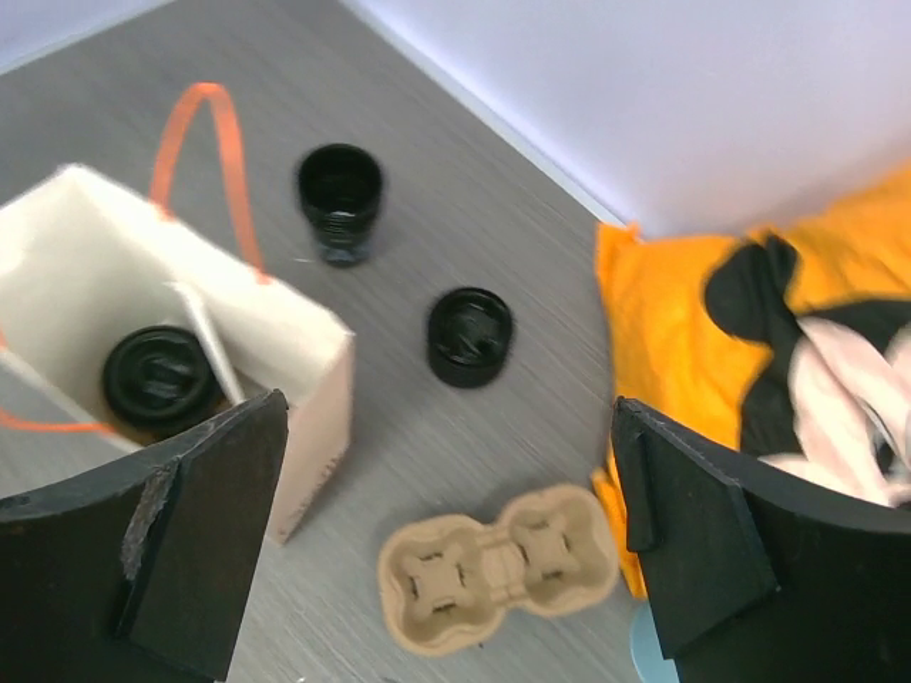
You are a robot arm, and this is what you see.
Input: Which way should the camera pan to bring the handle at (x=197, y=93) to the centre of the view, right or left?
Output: left
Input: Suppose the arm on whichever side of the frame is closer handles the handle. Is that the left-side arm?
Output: yes
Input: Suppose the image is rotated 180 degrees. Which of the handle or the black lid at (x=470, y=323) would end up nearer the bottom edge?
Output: the handle
